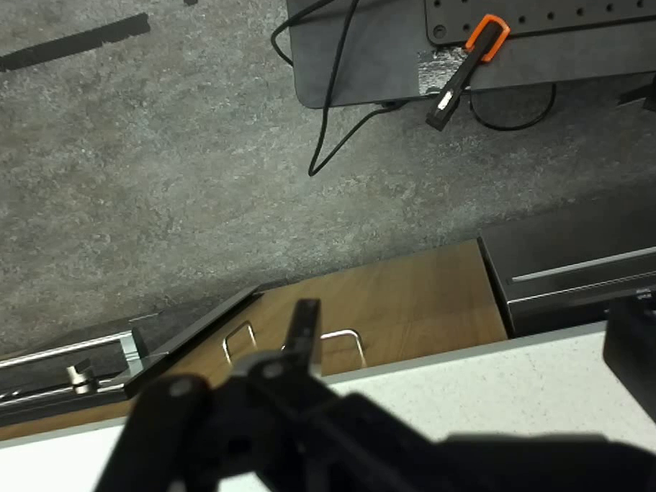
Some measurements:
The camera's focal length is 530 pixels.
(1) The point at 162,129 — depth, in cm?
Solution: about 149.6 cm
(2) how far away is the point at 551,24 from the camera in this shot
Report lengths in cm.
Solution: about 46.4 cm
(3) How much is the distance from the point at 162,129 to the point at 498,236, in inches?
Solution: about 38.1 in
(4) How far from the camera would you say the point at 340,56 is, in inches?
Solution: about 20.9 in
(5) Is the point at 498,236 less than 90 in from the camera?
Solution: yes
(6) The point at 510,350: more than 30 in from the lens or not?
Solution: no
